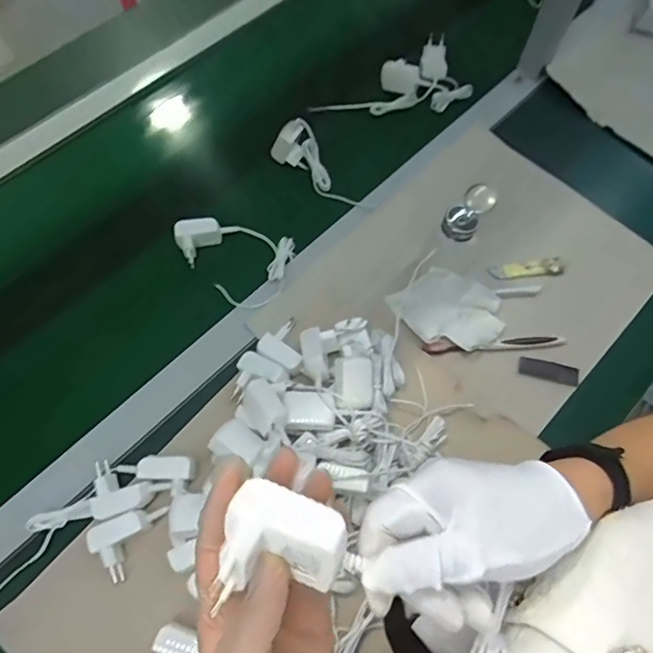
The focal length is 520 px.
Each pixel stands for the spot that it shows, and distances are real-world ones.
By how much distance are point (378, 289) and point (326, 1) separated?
0.665m

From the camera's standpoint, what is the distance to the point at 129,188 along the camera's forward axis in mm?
873

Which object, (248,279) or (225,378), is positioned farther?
(248,279)

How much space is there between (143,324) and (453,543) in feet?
1.707

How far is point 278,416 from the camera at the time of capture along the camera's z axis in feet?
1.812

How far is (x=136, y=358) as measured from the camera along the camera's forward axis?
66.3cm

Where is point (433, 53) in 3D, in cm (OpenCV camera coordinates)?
(17.1, -43.5, 82.3)

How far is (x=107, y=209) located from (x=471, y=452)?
692 mm

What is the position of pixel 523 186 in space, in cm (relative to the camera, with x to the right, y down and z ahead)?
(32.6, -23.0, 85.1)

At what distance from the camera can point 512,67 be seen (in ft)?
2.721

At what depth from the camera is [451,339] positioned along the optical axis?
65.3 cm

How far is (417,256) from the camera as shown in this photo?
0.748 meters

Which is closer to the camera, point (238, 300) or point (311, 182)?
point (238, 300)

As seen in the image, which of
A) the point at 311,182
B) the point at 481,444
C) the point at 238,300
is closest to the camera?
the point at 481,444

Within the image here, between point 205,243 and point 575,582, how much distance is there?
22.93 inches

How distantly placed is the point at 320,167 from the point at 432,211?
1.090 ft

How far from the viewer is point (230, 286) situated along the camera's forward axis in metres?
0.685

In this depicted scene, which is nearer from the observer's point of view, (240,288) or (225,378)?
(225,378)

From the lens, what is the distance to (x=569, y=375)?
2.151ft

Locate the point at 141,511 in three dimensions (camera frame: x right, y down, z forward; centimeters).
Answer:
(-19.5, 19.5, 54.3)

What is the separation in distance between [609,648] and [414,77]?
2.623ft

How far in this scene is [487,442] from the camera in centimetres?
61.1

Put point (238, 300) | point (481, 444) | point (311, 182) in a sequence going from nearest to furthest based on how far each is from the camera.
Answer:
point (481, 444) → point (238, 300) → point (311, 182)
